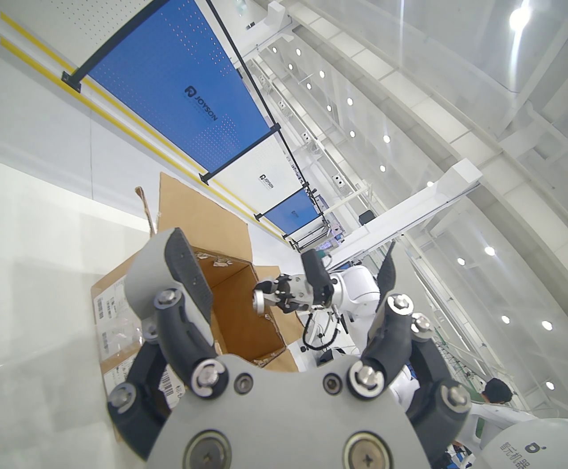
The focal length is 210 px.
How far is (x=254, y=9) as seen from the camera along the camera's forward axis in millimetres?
5537

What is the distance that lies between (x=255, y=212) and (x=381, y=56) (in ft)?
17.793

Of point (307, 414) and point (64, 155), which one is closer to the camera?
point (307, 414)

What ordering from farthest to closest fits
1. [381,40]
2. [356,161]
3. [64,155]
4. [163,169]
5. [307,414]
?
1. [356,161]
2. [381,40]
3. [163,169]
4. [64,155]
5. [307,414]

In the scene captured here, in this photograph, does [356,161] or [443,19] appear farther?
[356,161]

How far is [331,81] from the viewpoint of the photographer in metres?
6.438

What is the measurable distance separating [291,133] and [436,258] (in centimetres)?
582.8

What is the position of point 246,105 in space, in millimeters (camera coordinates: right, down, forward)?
(-413, -1288, 2083)

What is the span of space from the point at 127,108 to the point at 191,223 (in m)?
2.057

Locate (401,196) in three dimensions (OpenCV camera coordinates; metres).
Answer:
(3.342, -1.136, 6.166)

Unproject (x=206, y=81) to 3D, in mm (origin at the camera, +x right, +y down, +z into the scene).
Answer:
(-703, -1326, 1769)

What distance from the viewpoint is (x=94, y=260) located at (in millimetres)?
374

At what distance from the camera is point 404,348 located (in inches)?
2.75

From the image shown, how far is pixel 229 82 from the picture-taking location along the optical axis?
6.072ft

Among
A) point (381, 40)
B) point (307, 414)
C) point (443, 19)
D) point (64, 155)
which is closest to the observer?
point (307, 414)

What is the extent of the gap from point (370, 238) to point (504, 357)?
4806 mm

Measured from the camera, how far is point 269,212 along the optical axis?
3.762 metres

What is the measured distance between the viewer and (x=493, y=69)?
11.391 ft

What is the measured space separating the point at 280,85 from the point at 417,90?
4.084 meters

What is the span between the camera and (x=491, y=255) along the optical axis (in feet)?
15.756

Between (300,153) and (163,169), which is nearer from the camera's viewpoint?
(163,169)

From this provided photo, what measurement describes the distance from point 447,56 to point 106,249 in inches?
248.81

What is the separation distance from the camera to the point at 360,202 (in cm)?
666.7
